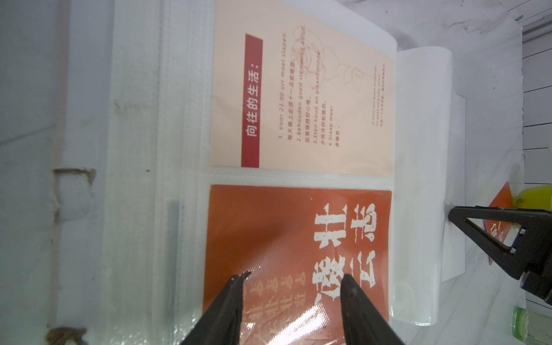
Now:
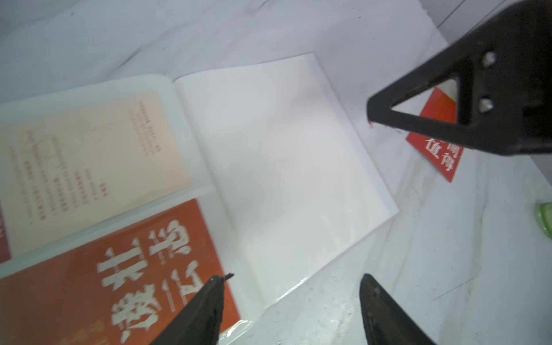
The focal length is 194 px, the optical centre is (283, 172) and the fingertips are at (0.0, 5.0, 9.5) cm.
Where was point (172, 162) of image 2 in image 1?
[385, 143]
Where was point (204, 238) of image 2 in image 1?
[385, 233]
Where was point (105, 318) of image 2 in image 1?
[308, 273]
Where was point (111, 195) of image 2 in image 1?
[340, 148]
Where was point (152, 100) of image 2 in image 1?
[390, 69]
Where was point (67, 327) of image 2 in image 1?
[281, 268]
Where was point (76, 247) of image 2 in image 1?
[307, 187]
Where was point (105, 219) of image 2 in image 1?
[332, 171]
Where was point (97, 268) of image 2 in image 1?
[315, 218]
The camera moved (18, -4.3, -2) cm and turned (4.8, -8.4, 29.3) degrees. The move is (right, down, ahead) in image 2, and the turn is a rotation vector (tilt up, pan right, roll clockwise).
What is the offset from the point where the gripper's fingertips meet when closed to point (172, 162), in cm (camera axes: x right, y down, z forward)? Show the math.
Same point in image 1: (385, 143)
Lens distortion: small
Corrected for the turn = (385, 143) rotated by (-4.8, 8.4, -29.3) degrees = (395, 101)
Shift in x = 395 - 172 = 223 px
Pixels from centre = 395 - 283 = 112 px
Depth = (focal length · move right - pixels from centre · move ahead) / shift = (194 · 18 - 112 · (-2)) / 223 = (3492 - (-224)) / 223 = 3716 / 223 = 16.7 cm
Right of the camera = (x - centre x) · depth / focal length = (172 - 283) · 16.7 / 194 = -9.6 cm
Down from the camera = (y - centre y) · depth / focal length = (162 - 172) · 16.7 / 194 = -0.9 cm
From the fingertips = (right, down, depth) - fingertips = (-9.6, -0.9, 16.7) - (0.0, 5.0, 9.5) = (-9.6, -5.9, 7.2) cm
If I closed now, would that point be between the fingertips? no
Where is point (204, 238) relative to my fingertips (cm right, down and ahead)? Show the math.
Same point in image 1: (385, 233)
Lens distortion: small
Corrected for the turn = (385, 233) rotated by (-4.8, 8.4, -29.3) degrees = (450, 185)
Shift in x = 450 - 204 = 246 px
Pixels from centre = 450 - 283 = 167 px
Depth = (focal length · move right - pixels from centre · move ahead) / shift = (194 · 18 - 167 · (-2)) / 246 = (3492 - (-334)) / 246 = 3826 / 246 = 15.6 cm
Right of the camera ≈ -6.4 cm
Down from the camera ≈ 4.9 cm
From the fingertips = (right, down, depth) - fingertips = (-6.4, 4.9, 15.6) - (0.0, 5.0, 9.5) = (-6.4, -0.1, 6.1) cm
If I closed now, would that point be between the fingertips? no
